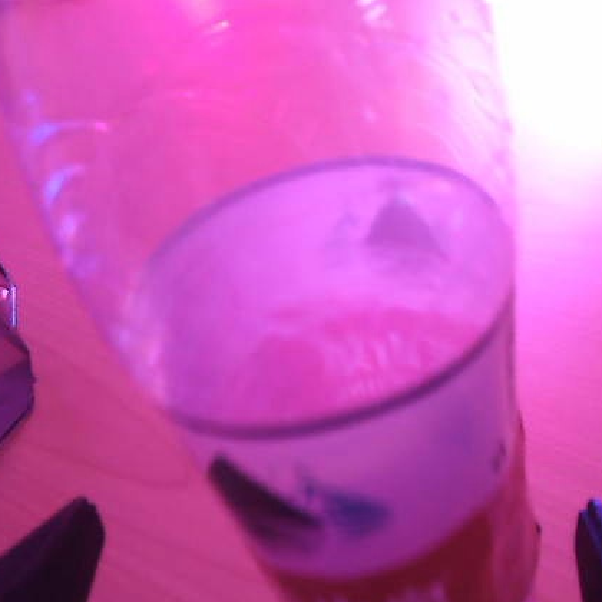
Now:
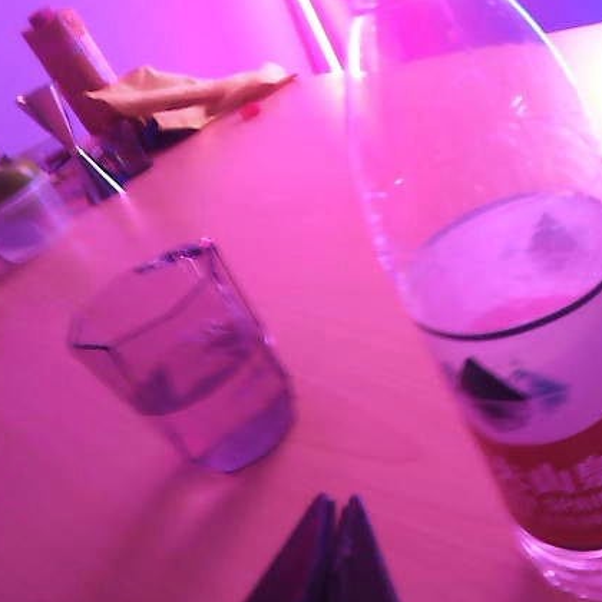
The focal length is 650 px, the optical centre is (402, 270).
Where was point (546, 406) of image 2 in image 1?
[349, 536]
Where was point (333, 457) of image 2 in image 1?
[74, 470]
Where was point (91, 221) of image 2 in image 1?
out of view
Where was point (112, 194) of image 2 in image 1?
out of view
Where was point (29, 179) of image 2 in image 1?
out of view
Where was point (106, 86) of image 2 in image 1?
out of view
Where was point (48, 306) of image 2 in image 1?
out of view
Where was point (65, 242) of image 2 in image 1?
out of view
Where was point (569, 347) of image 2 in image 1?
[401, 453]
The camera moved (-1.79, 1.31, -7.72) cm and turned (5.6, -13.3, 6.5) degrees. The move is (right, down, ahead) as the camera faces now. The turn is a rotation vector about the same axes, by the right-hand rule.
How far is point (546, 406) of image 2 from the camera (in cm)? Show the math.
Same point in image 1: (349, 536)
Lens distortion: small
Corrected for the turn = (349, 536) rotated by (-5.6, 13.3, -6.5) degrees = (538, 614)
Shift in y = 614 - 406 = 208 px
Pixels from centre = 614 - 270 = 344 px
Depth = (focal length · move down - pixels from centre · move ahead) / shift = (650 · 1.31 - 344 · (-7.72)) / 208 = (851.5 - (-2655.68)) / 208 = 3507.18 / 208 = 16.9 cm
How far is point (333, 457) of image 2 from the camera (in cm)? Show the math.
Same point in image 1: (74, 470)
Lens distortion: small
Corrected for the turn = (74, 470) rotated by (-5.6, 13.3, -6.5) degrees = (264, 549)
Shift in y = 549 - 457 = 92 px
Pixels from centre = 549 - 270 = 279 px
Depth = (focal length · move down - pixels from centre · move ahead) / shift = (650 · 1.31 - 279 · (-7.72)) / 92 = (851.5 - (-2153.88)) / 92 = 3005.38 / 92 = 32.7 cm
